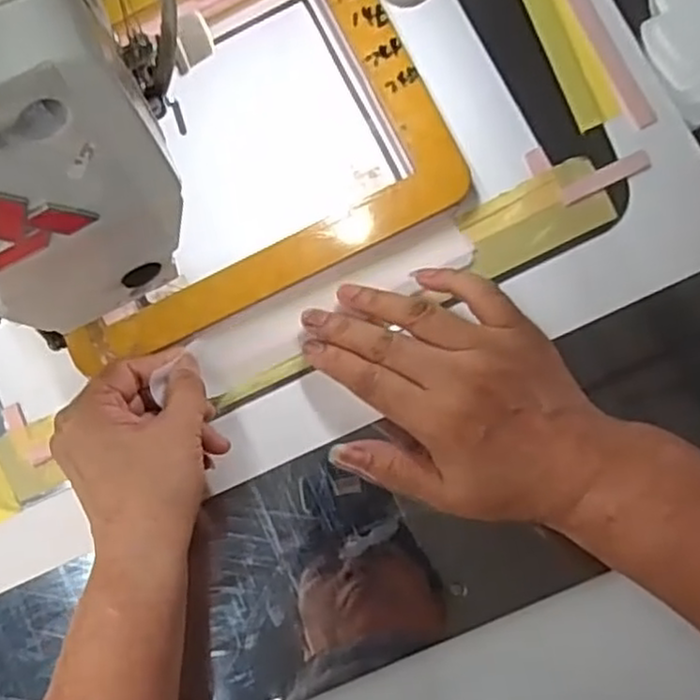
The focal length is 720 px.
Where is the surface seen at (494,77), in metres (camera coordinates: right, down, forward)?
(0.075, -0.150, 0.451)

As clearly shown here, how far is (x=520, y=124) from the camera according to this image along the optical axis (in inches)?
17.57

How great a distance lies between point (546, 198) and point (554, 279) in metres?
0.044

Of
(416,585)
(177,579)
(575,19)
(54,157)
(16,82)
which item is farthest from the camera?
(416,585)

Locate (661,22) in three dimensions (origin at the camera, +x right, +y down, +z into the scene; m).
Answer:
(0.162, -0.174, 0.457)

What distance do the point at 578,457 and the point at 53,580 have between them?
29.1 centimetres

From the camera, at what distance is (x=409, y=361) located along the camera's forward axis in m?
0.375

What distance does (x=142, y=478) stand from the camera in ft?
1.075

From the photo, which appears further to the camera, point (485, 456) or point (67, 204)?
point (485, 456)

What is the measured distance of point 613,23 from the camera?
0.459m

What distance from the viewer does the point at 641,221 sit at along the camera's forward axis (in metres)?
0.438

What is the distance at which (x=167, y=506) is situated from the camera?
1.074 feet

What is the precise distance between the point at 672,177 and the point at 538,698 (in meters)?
0.289

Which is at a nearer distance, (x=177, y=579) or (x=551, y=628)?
(x=177, y=579)

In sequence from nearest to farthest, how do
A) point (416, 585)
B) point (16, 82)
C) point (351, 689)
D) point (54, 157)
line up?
point (16, 82) → point (54, 157) → point (351, 689) → point (416, 585)

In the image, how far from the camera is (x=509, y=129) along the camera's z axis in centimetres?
44.6

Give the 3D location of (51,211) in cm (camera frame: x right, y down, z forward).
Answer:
(-9.2, -4.2, 21.4)

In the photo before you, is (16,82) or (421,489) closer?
(16,82)

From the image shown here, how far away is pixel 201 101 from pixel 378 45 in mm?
109

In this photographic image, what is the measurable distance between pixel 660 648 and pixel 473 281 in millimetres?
210

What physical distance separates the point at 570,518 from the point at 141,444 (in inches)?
8.27

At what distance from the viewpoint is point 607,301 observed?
1.411ft

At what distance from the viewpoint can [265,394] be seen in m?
0.416
